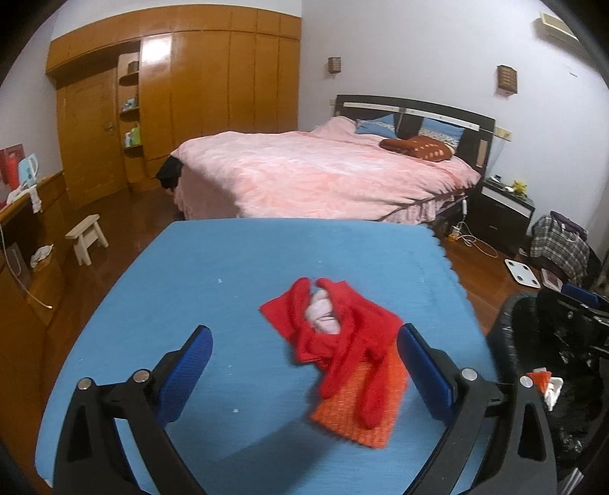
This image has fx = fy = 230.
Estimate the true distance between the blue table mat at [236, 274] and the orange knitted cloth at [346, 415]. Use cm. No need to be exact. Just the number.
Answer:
25
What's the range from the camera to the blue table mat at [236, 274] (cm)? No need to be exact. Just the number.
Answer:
34
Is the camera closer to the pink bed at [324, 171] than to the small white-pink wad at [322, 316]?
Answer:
no
